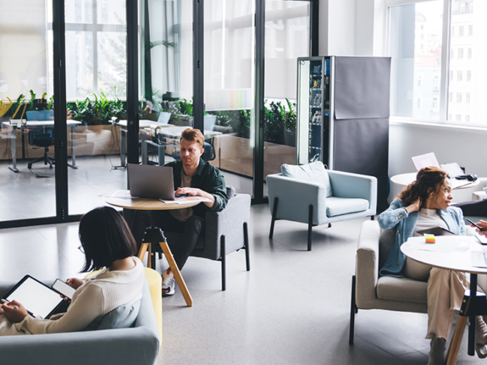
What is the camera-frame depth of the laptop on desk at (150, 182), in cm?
477.0
